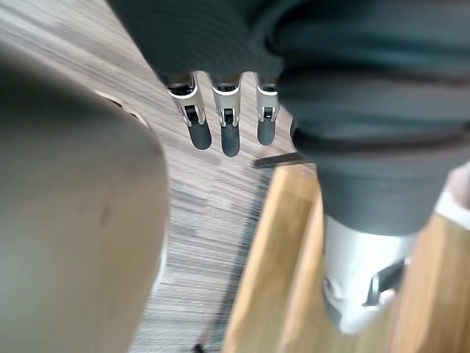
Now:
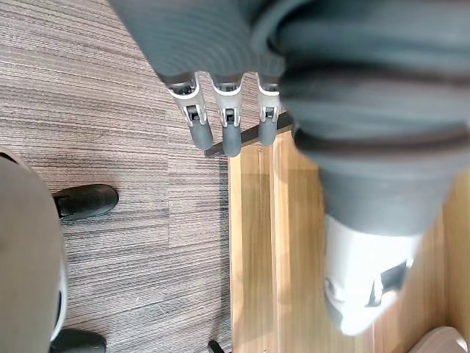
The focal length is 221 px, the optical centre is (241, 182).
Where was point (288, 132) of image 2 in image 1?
hidden
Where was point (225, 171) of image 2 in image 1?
[265, 185]
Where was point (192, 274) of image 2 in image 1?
[205, 269]
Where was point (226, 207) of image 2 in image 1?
[254, 218]
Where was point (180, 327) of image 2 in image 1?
[176, 317]
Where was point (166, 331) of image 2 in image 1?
[163, 315]
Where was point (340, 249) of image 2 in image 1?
on the gripper
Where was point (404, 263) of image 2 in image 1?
on the gripper
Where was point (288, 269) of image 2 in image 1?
[314, 283]
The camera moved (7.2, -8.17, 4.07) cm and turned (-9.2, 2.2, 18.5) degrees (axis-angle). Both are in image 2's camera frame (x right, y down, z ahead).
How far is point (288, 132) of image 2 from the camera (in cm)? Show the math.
Same point in image 1: hidden, so can't triangulate
Estimated depth ≈ 36.4 cm
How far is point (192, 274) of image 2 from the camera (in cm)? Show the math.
Same point in image 1: (205, 269)
Lens distortion: small
Without the rotation = (205, 269) rotated by (9.2, -2.2, -18.5) degrees = (221, 239)
Parallax in y = 239 - 274 = -35 px
Pixels from centre = 239 - 182 = 57 px
Depth = (focal length * move down - pixels from centre * move ahead) / parallax = (221 * (-8.17) - 57 * 4.07) / (-35) = (-1805.57 - 231.99) / (-35) = -2037.56 / (-35) = 58.2 cm
